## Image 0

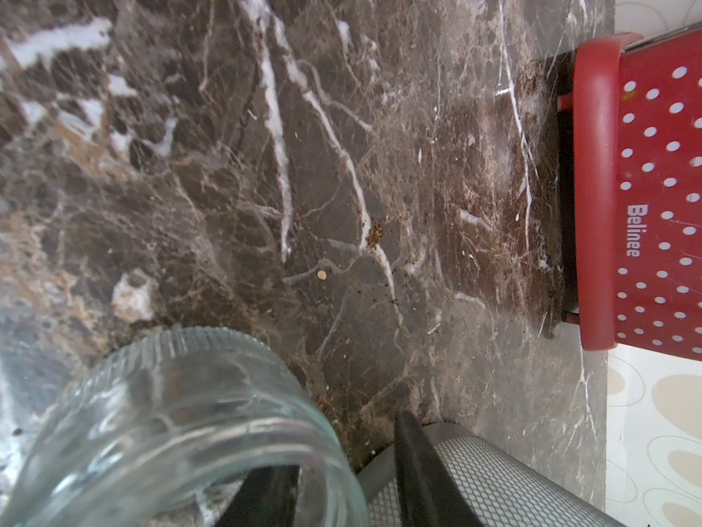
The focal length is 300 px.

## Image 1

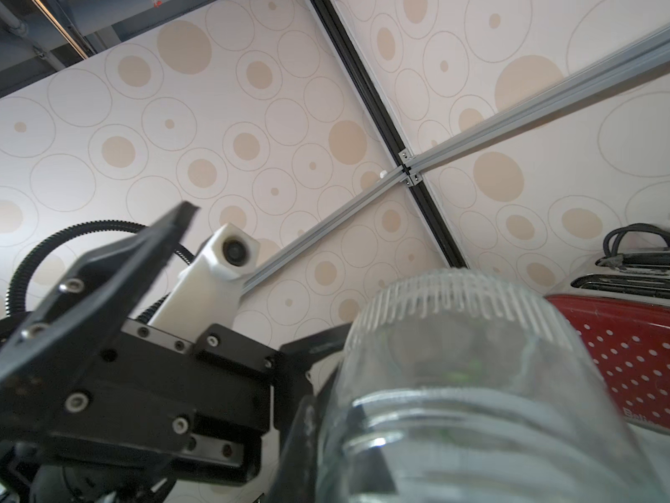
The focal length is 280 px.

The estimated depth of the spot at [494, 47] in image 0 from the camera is 8 inches.
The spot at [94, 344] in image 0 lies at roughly 4 inches from the camera.
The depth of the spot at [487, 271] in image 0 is 9 inches.
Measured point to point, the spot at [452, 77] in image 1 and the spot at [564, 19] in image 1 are 7 inches apart.
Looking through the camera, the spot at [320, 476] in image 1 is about 3 inches away.
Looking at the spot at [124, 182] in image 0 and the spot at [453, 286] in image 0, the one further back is the spot at [453, 286] in image 0.
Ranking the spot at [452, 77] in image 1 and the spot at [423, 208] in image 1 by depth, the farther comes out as the spot at [423, 208] in image 1.
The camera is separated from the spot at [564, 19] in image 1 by 14 inches.
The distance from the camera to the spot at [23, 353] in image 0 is 3 inches.
